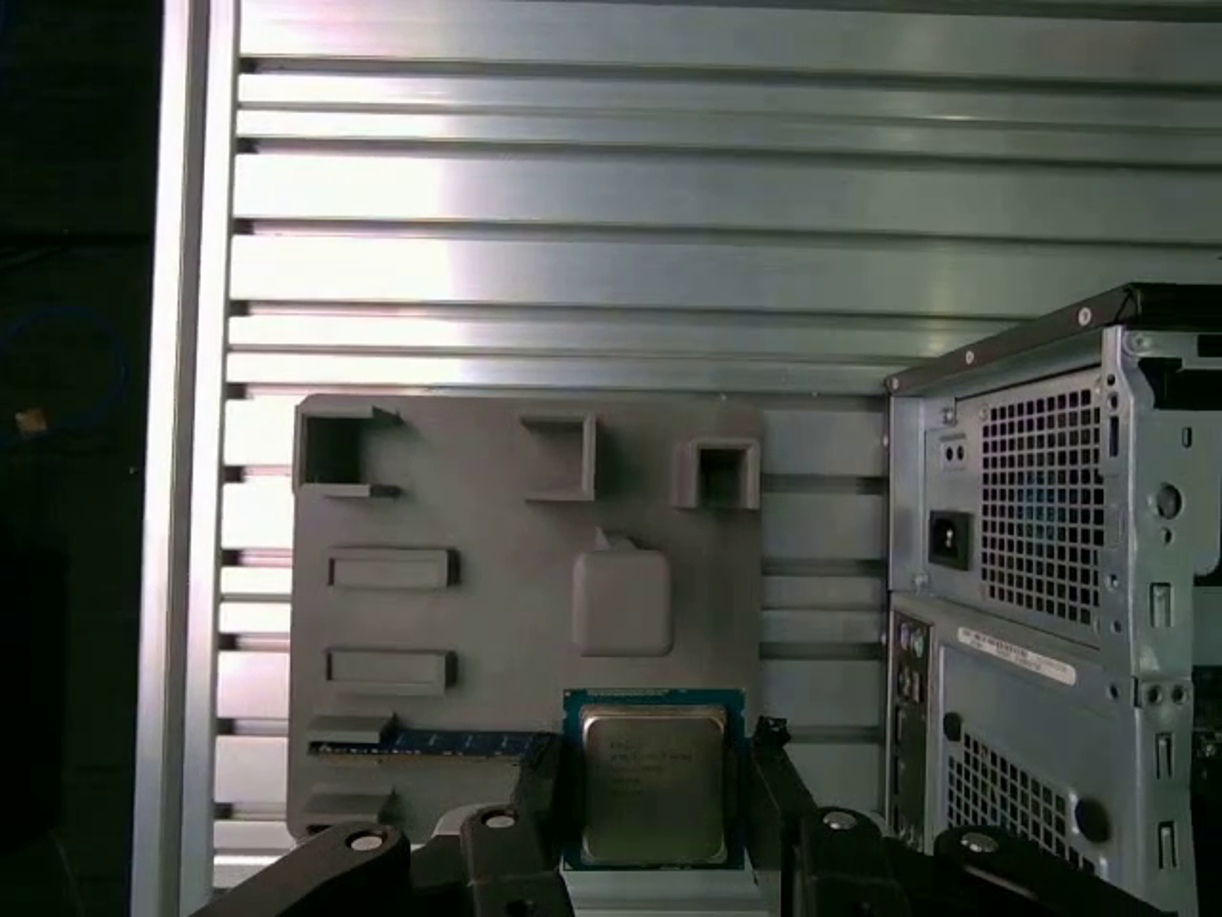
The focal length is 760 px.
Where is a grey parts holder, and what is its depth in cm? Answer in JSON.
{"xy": [499, 554], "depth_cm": 35.4}
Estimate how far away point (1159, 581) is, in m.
0.192
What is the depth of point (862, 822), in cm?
11.1
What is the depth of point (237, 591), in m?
0.360
